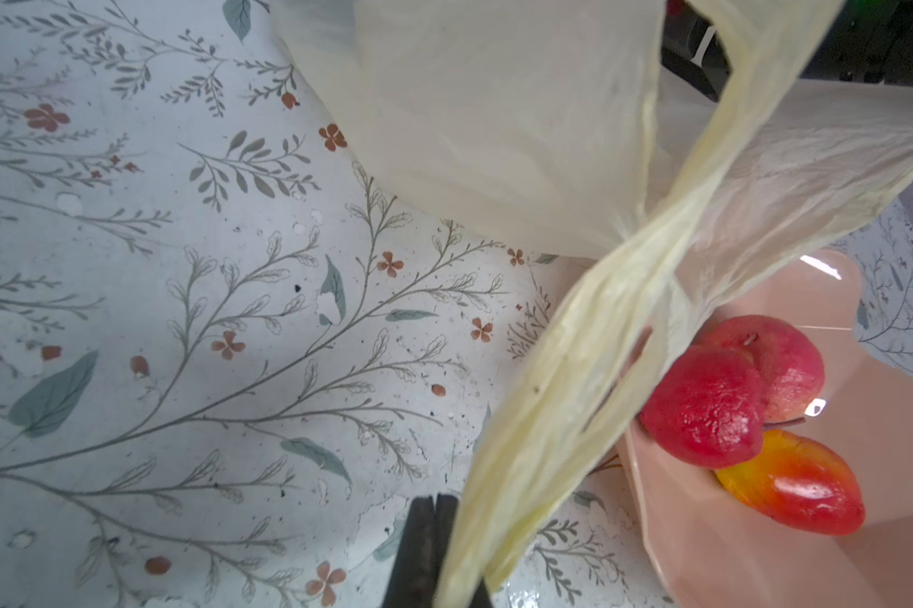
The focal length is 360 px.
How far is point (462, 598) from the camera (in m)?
0.064
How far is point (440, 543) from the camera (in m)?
0.074
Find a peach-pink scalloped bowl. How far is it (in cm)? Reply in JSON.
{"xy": [756, 578], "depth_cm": 19.9}
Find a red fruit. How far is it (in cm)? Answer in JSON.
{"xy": [702, 416], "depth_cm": 18.1}
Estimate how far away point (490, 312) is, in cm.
21.6
